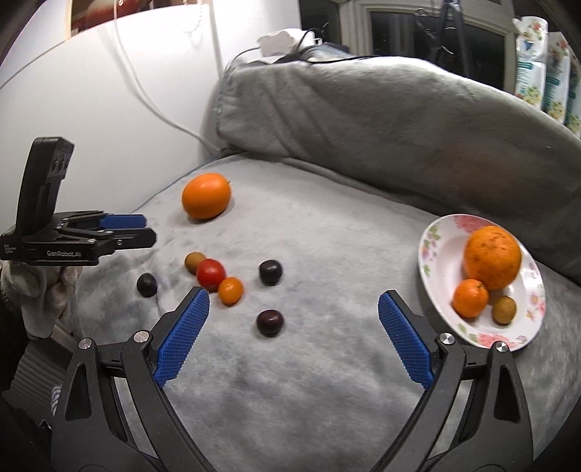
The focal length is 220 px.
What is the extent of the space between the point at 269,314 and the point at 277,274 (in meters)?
0.047

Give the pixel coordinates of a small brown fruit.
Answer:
(504, 309)

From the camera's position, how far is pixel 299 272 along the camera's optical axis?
0.228 metres

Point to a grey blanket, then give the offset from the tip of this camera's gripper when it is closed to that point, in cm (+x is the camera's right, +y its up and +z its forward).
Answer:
(326,381), offset (2.5, -7.8, 0.9)

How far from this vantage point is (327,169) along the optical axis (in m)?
0.371

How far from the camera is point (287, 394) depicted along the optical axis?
13.2 centimetres

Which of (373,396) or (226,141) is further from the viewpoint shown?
(226,141)

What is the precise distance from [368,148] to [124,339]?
0.384 metres

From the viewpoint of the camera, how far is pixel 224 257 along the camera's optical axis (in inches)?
9.95

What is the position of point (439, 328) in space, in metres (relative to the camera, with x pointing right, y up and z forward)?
(0.134, -0.090, 0.156)

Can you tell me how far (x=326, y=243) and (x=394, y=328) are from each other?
16.7cm

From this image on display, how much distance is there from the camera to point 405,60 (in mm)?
199

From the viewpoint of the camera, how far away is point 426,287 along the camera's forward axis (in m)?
0.161

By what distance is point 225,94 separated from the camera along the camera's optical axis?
1.272 feet

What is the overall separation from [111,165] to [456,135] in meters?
0.533

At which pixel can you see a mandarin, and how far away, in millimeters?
(470, 298), 141 millimeters

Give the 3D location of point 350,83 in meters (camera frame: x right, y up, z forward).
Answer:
(0.077, 0.191, 0.241)

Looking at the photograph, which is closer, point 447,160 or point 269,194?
point 447,160

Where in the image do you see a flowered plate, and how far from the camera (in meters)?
(432, 254), 0.195 meters

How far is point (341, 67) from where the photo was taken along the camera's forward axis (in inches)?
9.51

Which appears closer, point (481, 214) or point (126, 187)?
point (481, 214)
